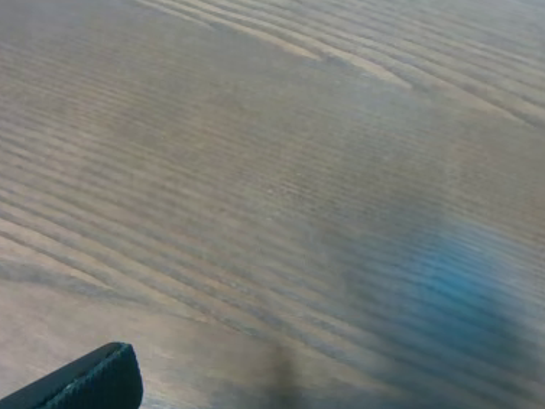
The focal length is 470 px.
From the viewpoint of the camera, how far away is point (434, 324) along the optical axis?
202mm

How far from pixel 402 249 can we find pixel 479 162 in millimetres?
77

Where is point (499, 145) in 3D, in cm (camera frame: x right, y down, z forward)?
(13.5, -3.5, 26.1)

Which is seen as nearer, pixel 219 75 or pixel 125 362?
pixel 125 362

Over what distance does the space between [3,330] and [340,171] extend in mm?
164

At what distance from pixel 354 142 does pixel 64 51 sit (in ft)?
0.595

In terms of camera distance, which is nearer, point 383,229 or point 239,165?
point 383,229

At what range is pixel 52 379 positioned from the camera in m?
0.082

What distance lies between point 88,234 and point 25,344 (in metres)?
0.052

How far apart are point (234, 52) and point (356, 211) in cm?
13.6

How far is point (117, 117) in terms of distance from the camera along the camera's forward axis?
271 mm

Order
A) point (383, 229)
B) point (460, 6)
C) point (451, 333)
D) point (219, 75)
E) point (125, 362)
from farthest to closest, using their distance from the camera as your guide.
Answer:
1. point (460, 6)
2. point (219, 75)
3. point (383, 229)
4. point (451, 333)
5. point (125, 362)

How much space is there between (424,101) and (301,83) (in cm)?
7.7

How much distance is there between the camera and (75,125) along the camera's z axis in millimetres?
268

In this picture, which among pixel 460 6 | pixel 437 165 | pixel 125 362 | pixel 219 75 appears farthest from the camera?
pixel 460 6

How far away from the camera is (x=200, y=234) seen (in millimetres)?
230

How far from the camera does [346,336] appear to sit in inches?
7.91

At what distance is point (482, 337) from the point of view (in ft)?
0.649

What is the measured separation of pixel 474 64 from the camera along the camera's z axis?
0.990ft

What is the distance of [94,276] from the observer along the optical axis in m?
0.219

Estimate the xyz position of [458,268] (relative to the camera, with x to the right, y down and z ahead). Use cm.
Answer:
(9.0, 3.1, 21.7)

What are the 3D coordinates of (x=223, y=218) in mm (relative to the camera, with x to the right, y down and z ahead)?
(-23, 7, 235)

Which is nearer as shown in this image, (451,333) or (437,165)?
(451,333)
